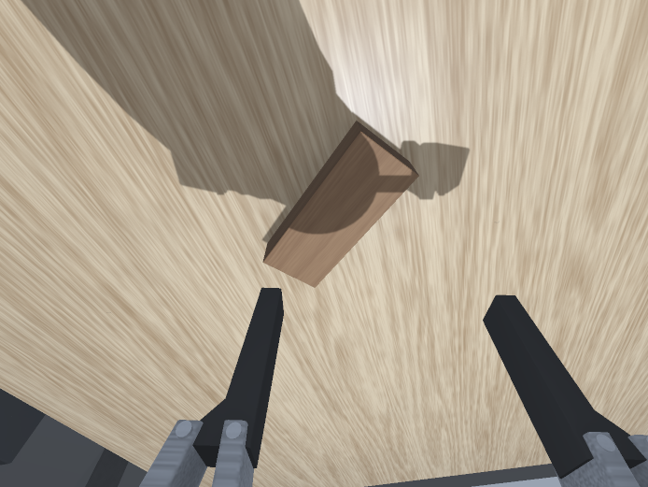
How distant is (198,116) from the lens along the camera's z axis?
190mm

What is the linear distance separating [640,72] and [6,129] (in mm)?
398

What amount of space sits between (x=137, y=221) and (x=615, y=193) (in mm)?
370

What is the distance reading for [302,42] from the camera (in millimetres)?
168

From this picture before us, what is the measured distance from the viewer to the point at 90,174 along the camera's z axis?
0.212 m

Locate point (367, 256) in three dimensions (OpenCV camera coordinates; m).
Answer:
(0.038, 0.011, 0.259)

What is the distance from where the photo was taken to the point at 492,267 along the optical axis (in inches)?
10.57

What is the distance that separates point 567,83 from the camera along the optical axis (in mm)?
181

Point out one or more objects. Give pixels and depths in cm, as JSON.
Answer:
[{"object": "block", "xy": [339, 206], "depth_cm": 20.0}]

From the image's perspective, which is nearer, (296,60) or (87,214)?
(296,60)

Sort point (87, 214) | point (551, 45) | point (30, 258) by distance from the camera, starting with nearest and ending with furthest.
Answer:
point (551, 45)
point (87, 214)
point (30, 258)

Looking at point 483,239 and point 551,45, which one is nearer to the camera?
point 551,45

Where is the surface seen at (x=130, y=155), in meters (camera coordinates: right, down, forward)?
(-0.131, -0.060, 0.205)

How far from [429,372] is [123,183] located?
0.372m

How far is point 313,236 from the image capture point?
0.214 metres

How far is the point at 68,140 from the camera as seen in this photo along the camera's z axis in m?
0.198

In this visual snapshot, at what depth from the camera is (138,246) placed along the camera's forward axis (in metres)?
0.249

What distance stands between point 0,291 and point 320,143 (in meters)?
0.321
